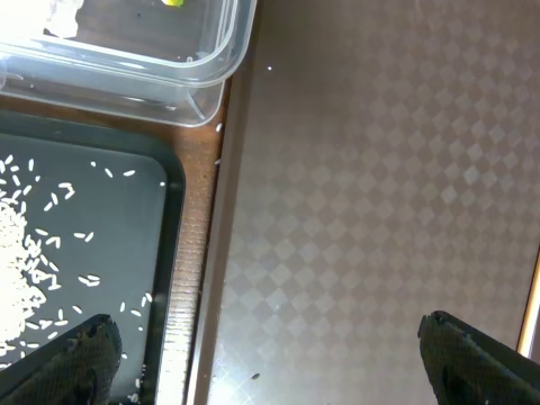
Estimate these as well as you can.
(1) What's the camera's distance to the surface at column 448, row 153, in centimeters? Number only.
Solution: 28.0
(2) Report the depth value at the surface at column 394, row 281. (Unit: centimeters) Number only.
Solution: 27.6
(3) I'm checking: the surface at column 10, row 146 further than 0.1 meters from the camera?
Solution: Yes
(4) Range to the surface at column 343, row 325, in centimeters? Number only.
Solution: 26.7
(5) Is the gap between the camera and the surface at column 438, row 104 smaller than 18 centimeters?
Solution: No
